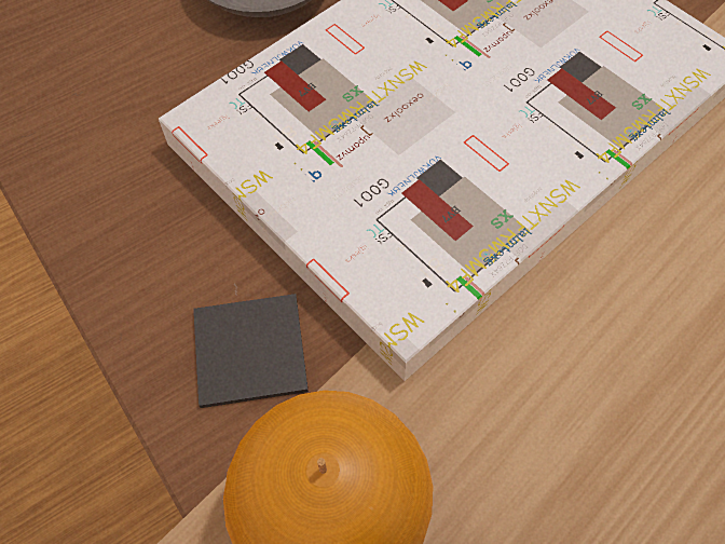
[request] distance from camera to the tile at <249, 351>? Roughly is fine. Write numbers in words.
[reply] Fourteen inches
[request] Tell me how far into the scene the spot at pixel <409, 420> sits, measured from the camera. Roughly is fine. Write numbers in words.
[reply] Fourteen inches
[request] Where along the depth axis is the spot at pixel <89, 229>, counting from the camera? Roughly is fine. Write numbers in words.
[reply] Sixteen inches
[request] Is the camera more than 10 inches away from the box at <445, 145>? Write 1 for yes and 0 for no.
[reply] 1
